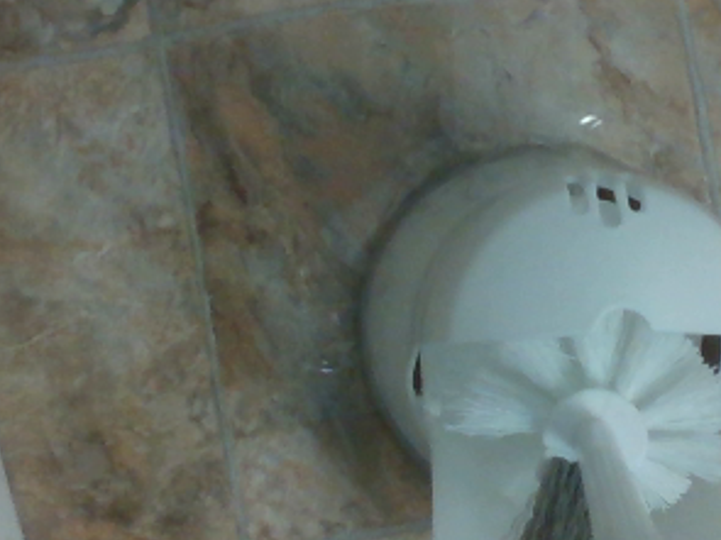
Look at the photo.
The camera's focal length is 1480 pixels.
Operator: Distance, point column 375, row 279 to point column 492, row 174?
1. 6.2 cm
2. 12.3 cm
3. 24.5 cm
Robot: 1.
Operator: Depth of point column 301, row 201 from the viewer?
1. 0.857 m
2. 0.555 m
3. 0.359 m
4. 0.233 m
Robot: 2.
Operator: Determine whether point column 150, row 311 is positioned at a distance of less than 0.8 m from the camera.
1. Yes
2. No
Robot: 1.
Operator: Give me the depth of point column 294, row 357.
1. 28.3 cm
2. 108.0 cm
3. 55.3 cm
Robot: 3.
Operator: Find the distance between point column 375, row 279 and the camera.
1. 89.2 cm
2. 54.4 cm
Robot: 2.
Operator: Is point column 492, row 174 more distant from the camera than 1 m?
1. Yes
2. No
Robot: 2.
